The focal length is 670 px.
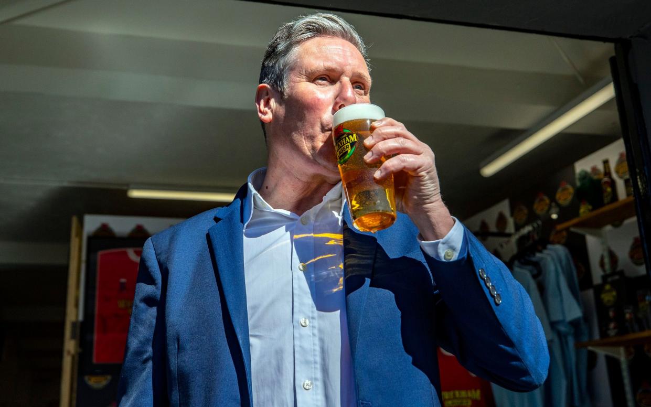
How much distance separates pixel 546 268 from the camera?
5.33m

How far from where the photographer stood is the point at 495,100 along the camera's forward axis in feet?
15.7

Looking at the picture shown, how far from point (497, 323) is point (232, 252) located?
19.0 inches

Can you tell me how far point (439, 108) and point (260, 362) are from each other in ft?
12.9

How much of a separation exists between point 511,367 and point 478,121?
4.24m

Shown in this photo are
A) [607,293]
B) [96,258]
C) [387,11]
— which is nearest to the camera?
[387,11]

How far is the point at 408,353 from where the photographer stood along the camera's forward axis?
1.10 meters

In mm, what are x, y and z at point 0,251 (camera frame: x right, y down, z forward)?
(-4003, 592, 8234)

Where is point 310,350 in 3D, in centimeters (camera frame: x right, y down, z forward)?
(-3, 25, 114)

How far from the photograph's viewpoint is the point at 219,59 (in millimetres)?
4250

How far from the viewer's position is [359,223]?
3.68 ft

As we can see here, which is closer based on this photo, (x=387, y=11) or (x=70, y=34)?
(x=387, y=11)

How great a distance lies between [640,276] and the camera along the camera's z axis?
488cm

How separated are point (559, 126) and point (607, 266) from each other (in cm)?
126

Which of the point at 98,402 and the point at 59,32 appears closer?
the point at 59,32

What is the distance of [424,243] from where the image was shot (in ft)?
3.58

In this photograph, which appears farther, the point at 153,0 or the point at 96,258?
the point at 96,258

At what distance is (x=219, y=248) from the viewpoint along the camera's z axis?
122 centimetres

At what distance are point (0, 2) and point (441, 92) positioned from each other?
275 cm

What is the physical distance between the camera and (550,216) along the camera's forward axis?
632cm

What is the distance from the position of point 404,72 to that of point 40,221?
4.89m

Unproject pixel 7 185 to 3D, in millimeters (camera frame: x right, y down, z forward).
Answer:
(-2968, -169, 6227)

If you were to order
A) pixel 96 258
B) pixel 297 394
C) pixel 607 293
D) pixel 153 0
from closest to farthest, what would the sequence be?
pixel 297 394, pixel 153 0, pixel 607 293, pixel 96 258
